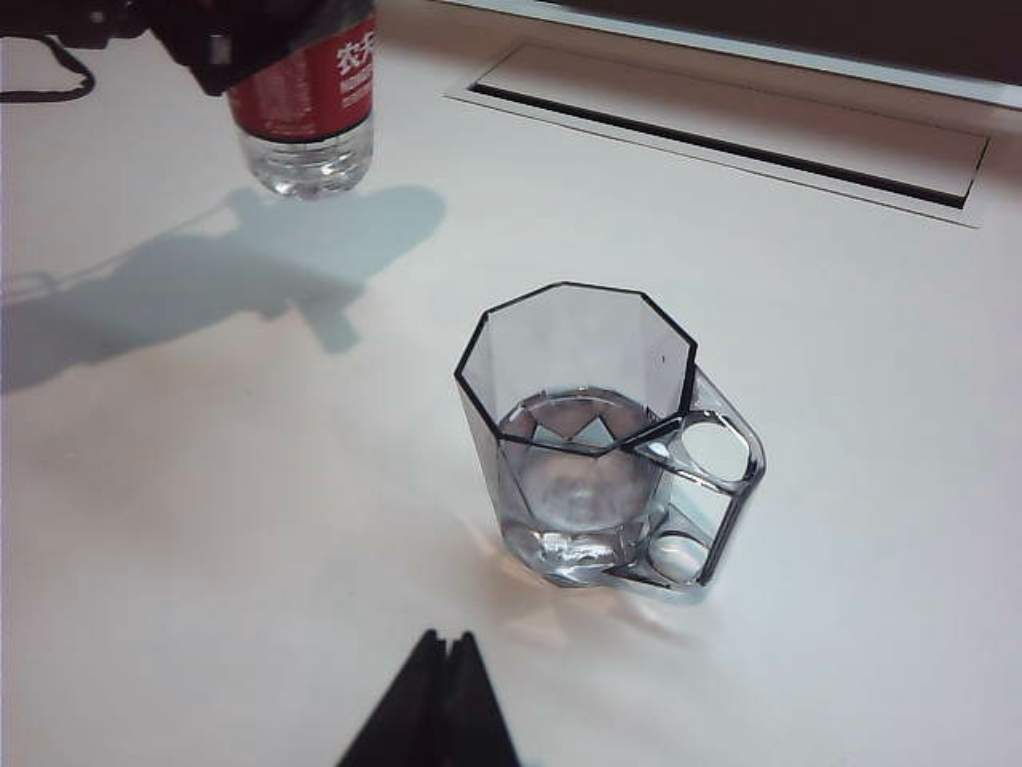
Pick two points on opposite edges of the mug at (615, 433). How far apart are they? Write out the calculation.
Physical size ≈ 12.6 cm
Opposite edges: (571, 283), (660, 587)
Size in pixels = sqrt((660 - 571)^2 + (587 - 283)^2) = 317 px
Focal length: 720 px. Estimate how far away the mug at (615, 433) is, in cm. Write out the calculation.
Distance = focal length * physical size / size in pixels = 720 * 12.6 / 317 = 28.6 cm
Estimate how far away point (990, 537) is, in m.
0.30
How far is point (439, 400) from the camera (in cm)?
37.3
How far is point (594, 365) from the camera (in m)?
0.28
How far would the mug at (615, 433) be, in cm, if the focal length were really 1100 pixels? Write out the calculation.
Distance = focal length * physical size / size in pixels = 1100 * 12.6 / 317 = 43.7 cm
